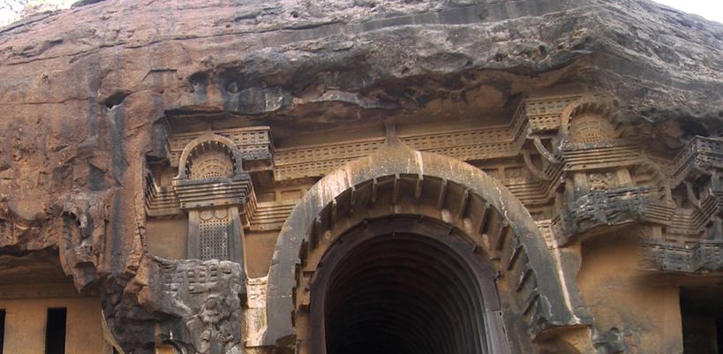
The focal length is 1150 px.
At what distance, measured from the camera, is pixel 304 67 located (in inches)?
896

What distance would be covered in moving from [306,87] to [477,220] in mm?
4253

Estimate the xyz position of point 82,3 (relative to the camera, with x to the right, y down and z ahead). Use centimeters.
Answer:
(-627, -390, 2715)

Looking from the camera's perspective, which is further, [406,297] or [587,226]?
[406,297]

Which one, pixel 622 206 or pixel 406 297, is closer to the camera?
pixel 622 206

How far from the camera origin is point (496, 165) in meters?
23.7

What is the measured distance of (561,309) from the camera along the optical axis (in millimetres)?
20981

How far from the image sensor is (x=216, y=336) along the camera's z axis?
67.0 feet

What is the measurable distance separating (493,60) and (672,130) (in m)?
3.83

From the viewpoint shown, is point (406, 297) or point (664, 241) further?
point (406, 297)

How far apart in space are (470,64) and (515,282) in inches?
171

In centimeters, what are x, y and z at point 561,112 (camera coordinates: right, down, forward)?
(401, -130, 2292)

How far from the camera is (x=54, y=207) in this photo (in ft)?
71.3

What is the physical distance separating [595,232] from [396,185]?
394cm

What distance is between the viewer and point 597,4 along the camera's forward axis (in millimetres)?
23278

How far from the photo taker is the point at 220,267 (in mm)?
21005

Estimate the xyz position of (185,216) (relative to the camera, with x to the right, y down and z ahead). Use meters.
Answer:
(-3.33, 0.77, 22.53)

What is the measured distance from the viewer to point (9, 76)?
2326 cm

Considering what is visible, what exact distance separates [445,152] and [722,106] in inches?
224

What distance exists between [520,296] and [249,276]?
16.9 feet

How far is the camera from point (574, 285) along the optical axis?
21653 mm
